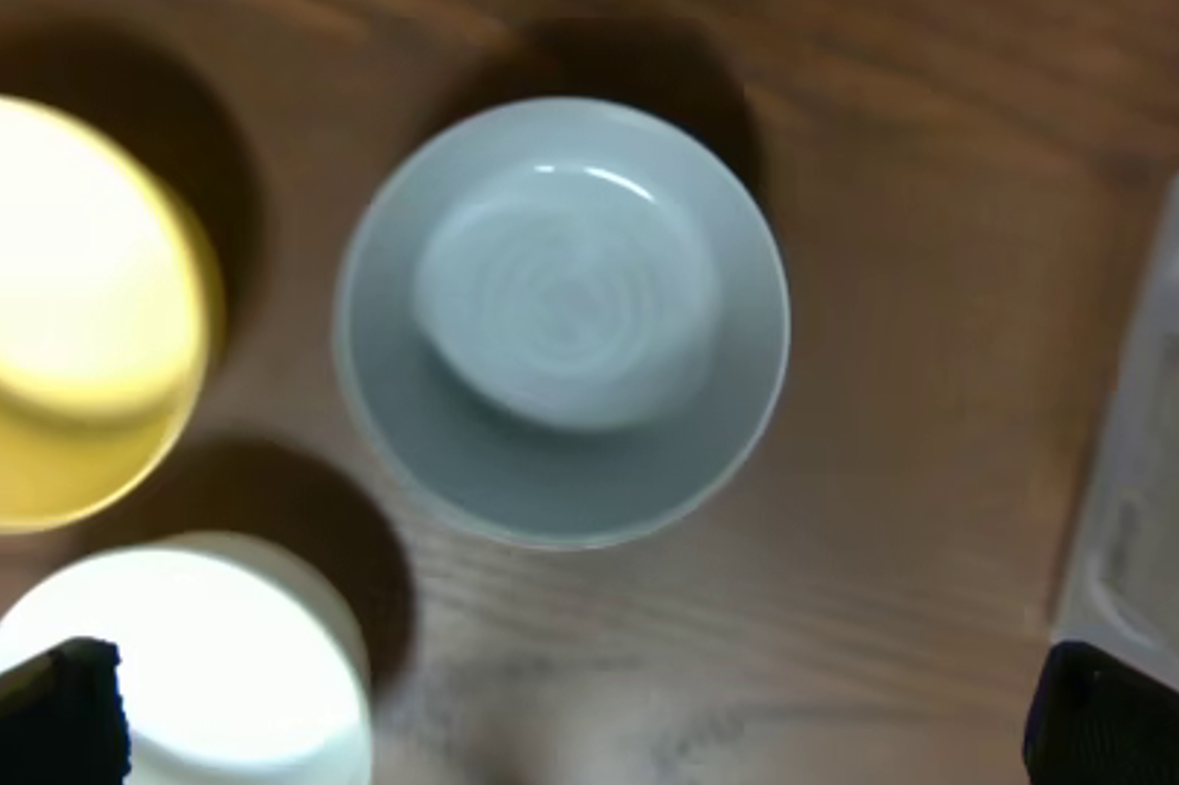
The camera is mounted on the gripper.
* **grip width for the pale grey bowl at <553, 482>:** 0.120 m
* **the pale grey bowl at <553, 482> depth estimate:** 0.287 m
